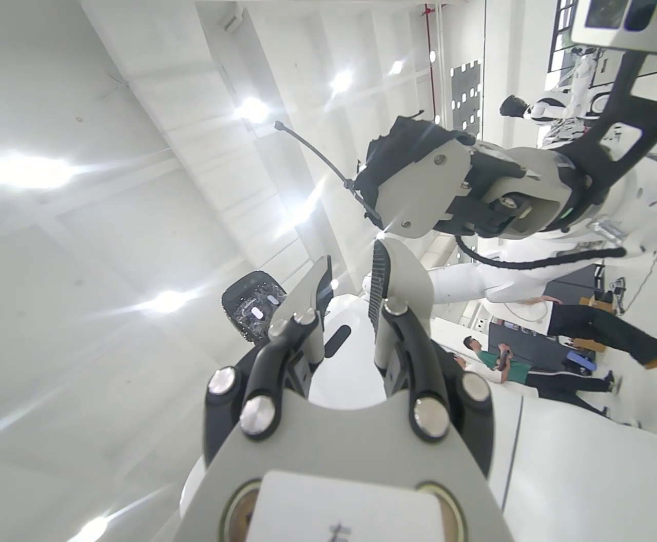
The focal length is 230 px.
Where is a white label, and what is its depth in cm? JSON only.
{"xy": [297, 507], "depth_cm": 4.8}
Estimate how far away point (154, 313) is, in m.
2.281
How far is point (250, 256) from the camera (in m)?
2.790
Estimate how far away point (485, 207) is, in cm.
15.8
